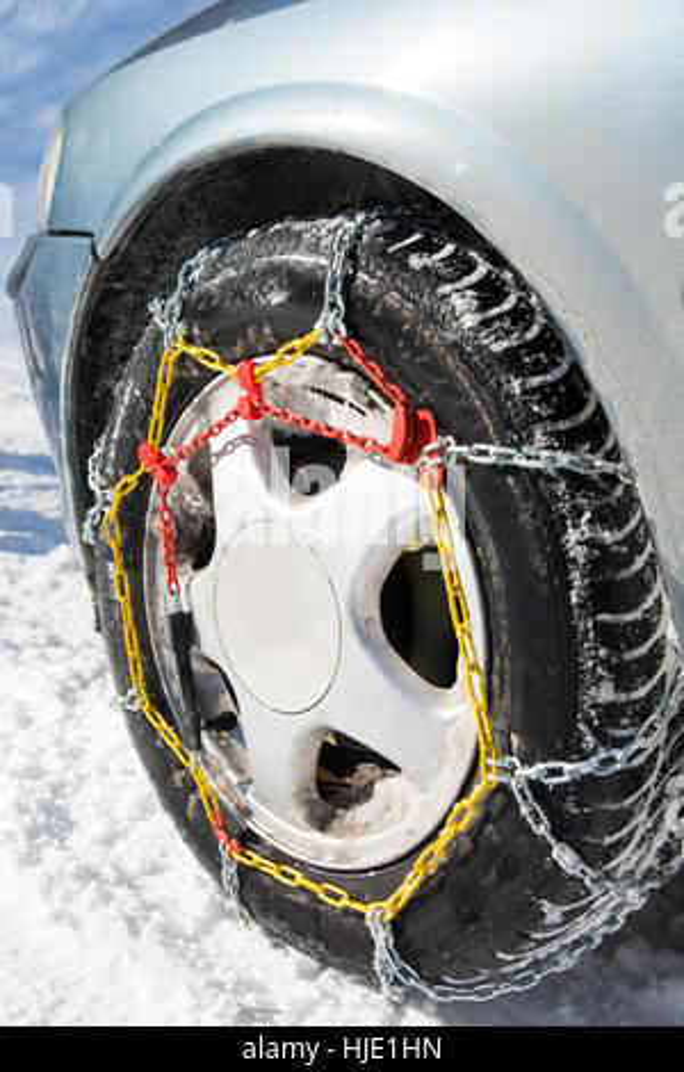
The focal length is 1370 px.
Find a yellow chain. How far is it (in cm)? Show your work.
Location: (454, 610)
Opposite edges: (163, 359), (418, 888)
Apparent size = √((418 - 163)² + (888 - 359)²) = 587 px
Real size ≈ 42.9 cm
Distance = focal length × real size / apparent size = 1370 × 42.9 / 587 = 100.1 cm
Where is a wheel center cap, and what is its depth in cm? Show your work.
Location: (277, 616)
Opposite edges: (256, 523), (299, 710)
Apparent size = √((299 - 256)² + (710 - 523)²) = 192 px
Real size ≈ 15.1 cm
Distance = focal length × real size / apparent size = 1370 × 15.1 / 192 = 107.7 cm
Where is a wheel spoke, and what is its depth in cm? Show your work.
Location: (393, 708)
Opposite edges: (343, 653), (443, 765)
Apparent size = √((443 - 343)² + (765 - 653)²) = 150 px
Real size ≈ 11.1 cm
Distance = focal length × real size / apparent size = 1370 × 11.1 / 150 = 101.4 cm
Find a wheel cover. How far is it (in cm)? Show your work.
Location: (313, 630)
Opposite edges: (272, 379), (363, 867)
Apparent size = √((363 - 272)² + (867 - 379)²) = 496 px
Real size ≈ 38.8 cm
Distance = focal length × real size / apparent size = 1370 × 38.8 / 496 = 107.2 cm
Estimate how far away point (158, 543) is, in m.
1.210
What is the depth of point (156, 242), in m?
1.160
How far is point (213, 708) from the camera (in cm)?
120.2
